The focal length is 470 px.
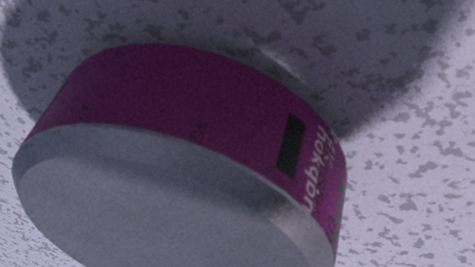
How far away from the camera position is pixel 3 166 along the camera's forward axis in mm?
185

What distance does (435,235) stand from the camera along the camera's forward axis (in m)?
0.144

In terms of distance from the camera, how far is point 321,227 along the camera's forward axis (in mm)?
100

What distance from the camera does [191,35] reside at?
0.109 m

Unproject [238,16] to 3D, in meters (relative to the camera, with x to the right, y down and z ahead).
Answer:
(0.000, -0.025, 0.102)

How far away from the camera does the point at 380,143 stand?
12.0cm

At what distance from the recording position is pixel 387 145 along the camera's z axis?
0.120m

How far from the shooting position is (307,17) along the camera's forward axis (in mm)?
98

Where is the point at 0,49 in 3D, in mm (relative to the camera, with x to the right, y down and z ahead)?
(-66, -23, 130)

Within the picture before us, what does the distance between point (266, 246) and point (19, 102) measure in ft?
0.311

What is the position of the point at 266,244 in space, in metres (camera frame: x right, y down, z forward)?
(0.006, 0.024, 0.101)

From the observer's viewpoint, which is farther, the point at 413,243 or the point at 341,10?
the point at 413,243

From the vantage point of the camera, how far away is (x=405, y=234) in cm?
14.8

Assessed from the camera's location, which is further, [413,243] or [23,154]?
[413,243]

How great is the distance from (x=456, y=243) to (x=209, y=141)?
3.77 inches

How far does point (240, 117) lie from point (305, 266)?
3.7 cm

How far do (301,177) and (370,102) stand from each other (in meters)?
0.027

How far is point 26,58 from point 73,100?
0.040 metres

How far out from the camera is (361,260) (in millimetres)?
167
